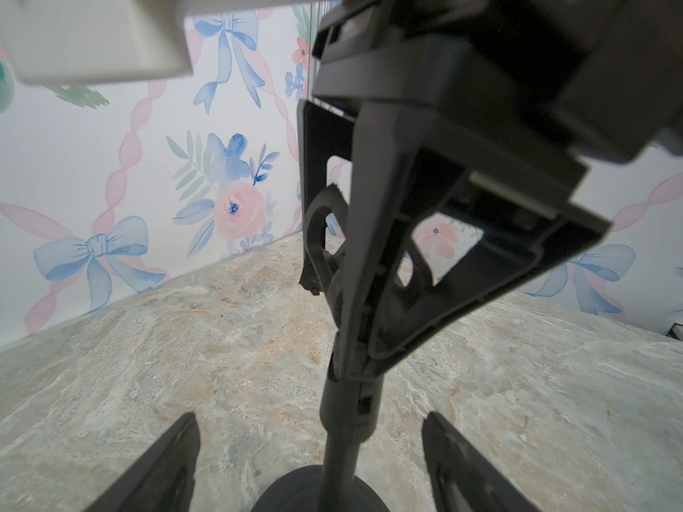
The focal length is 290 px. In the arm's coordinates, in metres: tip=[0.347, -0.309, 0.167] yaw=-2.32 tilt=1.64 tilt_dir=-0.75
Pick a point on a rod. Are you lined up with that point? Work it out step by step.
Rod: at (345, 426)
Where the gripper would land if lowered vertically: below the image
Error right in the image ≈ 0.015 m
Error up in the image ≈ 0.014 m
Image right, in the arm's axes = (cos(yaw), sin(yaw)) = (cos(-2.32), sin(-2.32)) = (-0.681, -0.732)
Image up, in the arm's axes = (-sin(yaw), cos(yaw)) = (0.732, -0.681)
Move = error right × image right + error up × image up = 0.015 × (-0.681, -0.732) + 0.014 × (0.732, -0.681) = (0.000, -0.021) m
Goal = tip + move = (0.347, -0.309) + (0.000, -0.021) = (0.347, -0.330) m
Distance to move = √(0.000² + (-0.021)²) = 0.021 m
Lined up (within 0.02 m)? 0.021 ≥ 0.02, so no
